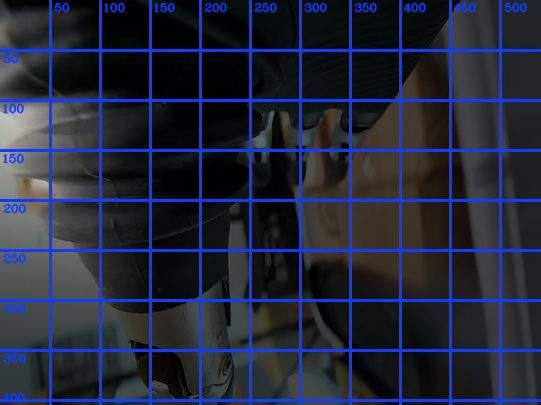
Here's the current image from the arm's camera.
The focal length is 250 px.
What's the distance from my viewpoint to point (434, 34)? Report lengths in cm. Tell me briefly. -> 6.8 centimeters or so.
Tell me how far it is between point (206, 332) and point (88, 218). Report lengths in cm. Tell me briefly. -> Best guess: 5.5 centimeters.
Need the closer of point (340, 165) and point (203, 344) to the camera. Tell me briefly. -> It's point (203, 344).
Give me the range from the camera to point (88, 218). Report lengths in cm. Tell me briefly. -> The depth is 5.7 centimeters.
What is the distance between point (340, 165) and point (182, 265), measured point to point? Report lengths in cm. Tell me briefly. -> Straight line: 13.9 centimeters.
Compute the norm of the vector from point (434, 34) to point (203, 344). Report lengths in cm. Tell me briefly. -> They're about 11.8 centimeters apart.
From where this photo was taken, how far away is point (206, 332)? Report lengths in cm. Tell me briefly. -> The depth is 8.9 centimeters.
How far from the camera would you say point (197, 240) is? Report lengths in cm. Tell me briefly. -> 7.1 centimeters.
